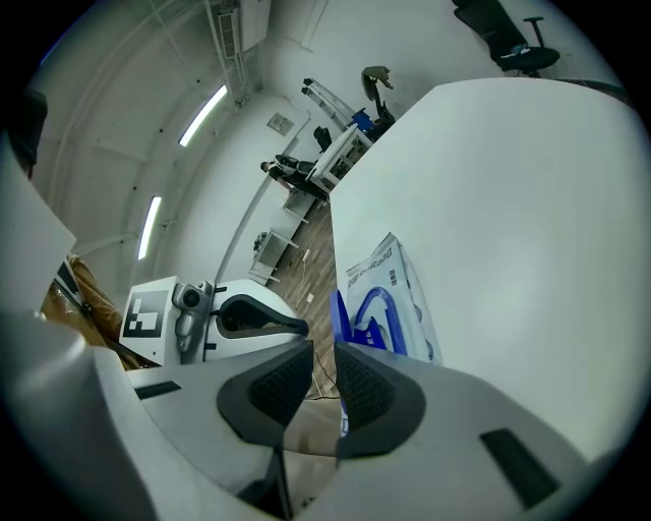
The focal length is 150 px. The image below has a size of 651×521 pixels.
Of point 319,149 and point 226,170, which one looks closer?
point 226,170

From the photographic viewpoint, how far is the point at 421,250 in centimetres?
17.3

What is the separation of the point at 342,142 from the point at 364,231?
4.110 feet

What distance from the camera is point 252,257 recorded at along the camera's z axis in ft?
11.57

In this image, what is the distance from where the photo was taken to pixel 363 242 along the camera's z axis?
0.28 meters

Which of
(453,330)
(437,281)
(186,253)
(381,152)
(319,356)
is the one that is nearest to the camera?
(453,330)

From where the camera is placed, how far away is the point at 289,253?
343.4cm

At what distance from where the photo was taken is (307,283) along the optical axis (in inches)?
83.58

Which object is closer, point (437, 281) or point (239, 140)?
point (437, 281)

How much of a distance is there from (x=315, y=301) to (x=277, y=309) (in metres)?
1.67

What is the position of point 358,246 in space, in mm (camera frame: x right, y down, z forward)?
(59, -35, 282)

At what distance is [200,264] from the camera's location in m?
3.23

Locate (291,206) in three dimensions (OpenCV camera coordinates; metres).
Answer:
(-0.830, -1.394, 3.398)

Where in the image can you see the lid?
[339, 320]

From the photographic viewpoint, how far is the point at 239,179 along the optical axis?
2863mm

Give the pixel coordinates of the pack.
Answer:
[407,296]

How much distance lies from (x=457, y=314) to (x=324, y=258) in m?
1.96

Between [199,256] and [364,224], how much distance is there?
169.78 inches

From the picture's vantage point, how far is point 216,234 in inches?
121.93
